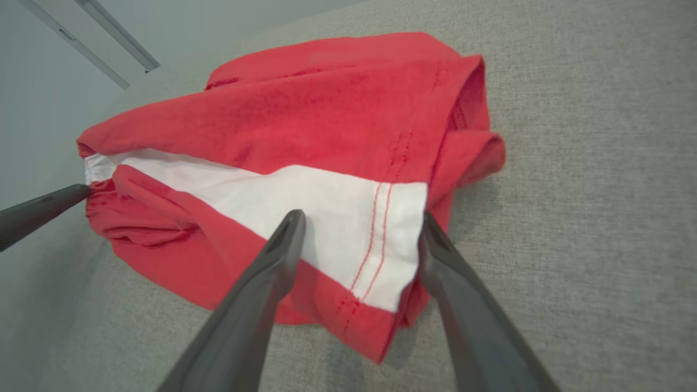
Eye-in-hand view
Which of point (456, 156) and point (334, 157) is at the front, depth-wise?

point (456, 156)

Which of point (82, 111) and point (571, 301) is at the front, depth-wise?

point (571, 301)

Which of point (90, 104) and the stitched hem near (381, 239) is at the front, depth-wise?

the stitched hem near (381, 239)

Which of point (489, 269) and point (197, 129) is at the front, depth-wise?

point (489, 269)

